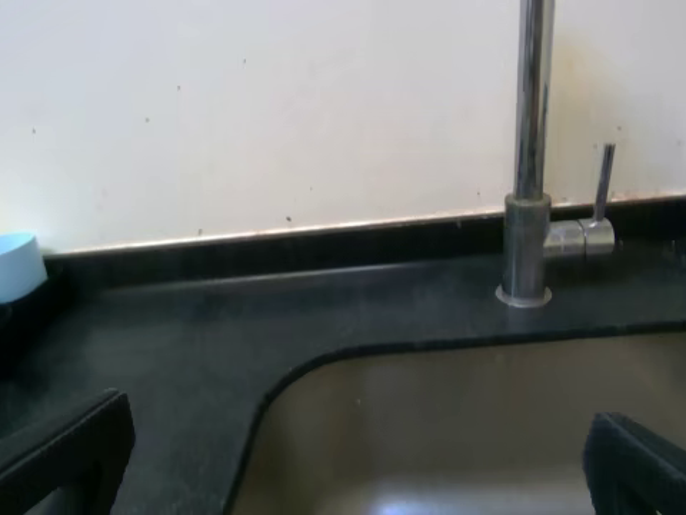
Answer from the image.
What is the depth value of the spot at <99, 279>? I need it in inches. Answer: 20.7 in
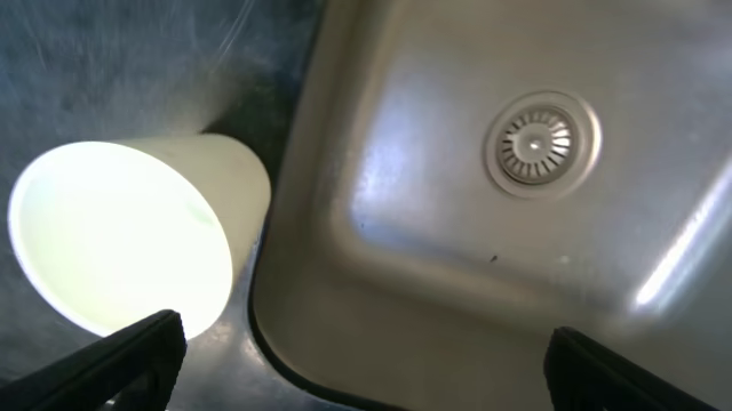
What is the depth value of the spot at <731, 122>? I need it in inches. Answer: 8.2 in
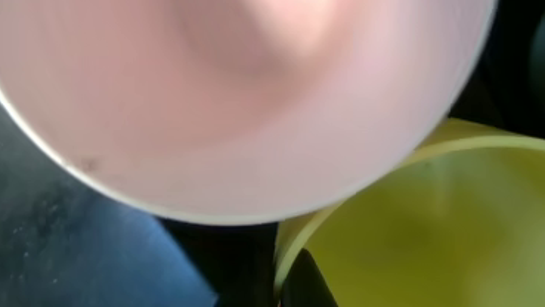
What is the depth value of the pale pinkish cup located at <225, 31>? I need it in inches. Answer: 4.5 in
